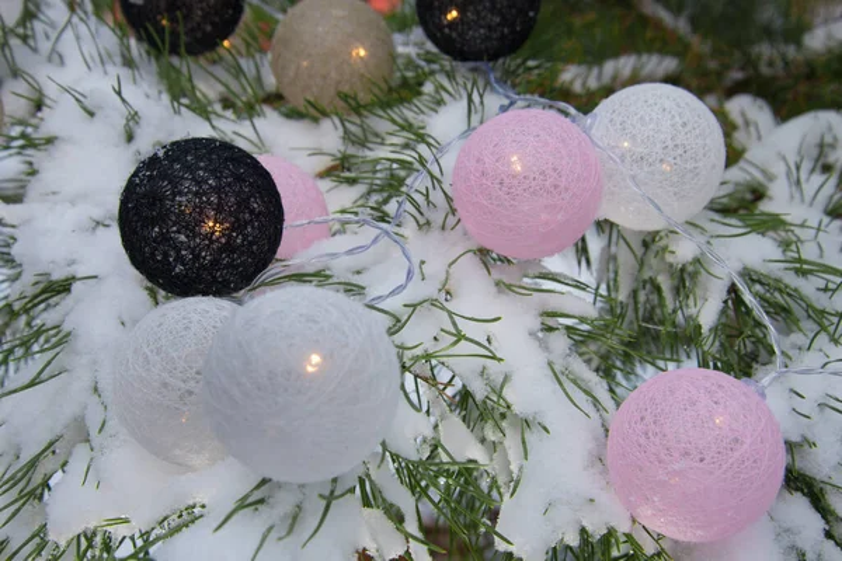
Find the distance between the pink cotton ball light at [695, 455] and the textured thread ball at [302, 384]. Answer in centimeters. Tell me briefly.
It's about 13.3 cm.
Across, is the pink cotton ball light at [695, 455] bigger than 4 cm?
yes
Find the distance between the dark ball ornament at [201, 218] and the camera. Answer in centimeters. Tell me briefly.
Roughly 39.4 cm.
